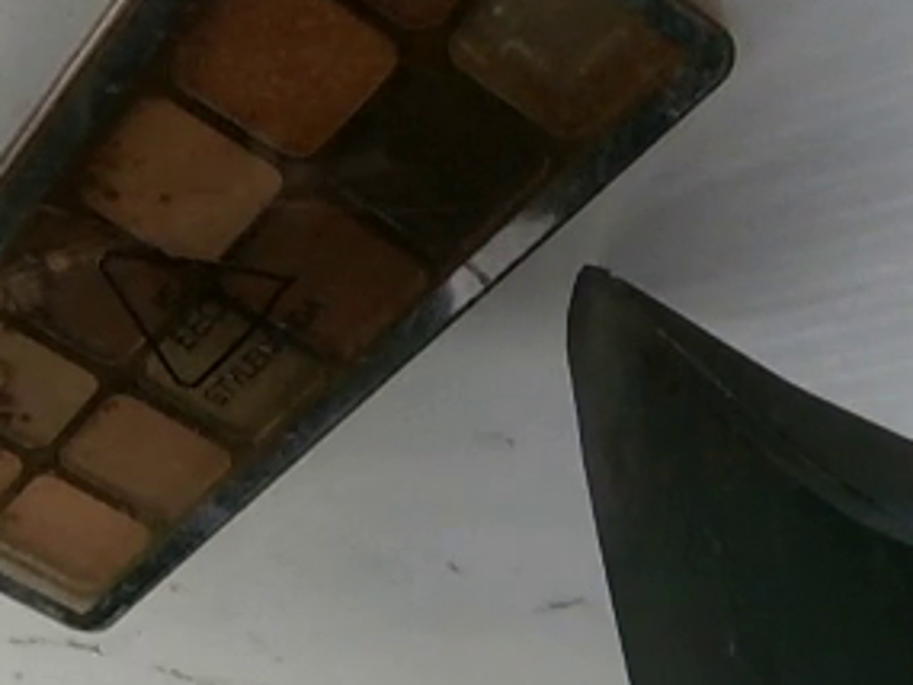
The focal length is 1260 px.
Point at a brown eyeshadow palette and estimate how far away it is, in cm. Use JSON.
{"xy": [395, 40], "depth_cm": 12.9}
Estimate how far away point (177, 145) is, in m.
0.140
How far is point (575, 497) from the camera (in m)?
0.176
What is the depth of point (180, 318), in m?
0.155
